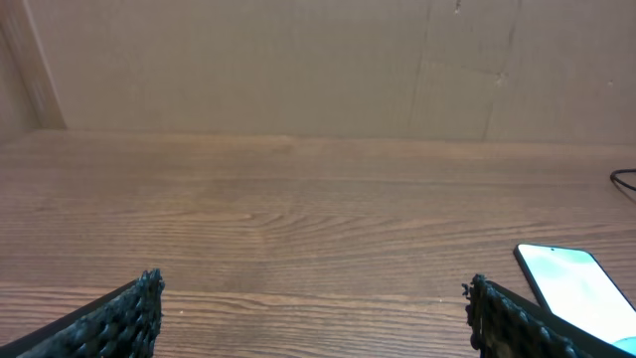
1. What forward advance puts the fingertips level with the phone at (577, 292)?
15.0cm
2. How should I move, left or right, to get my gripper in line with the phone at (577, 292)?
Right
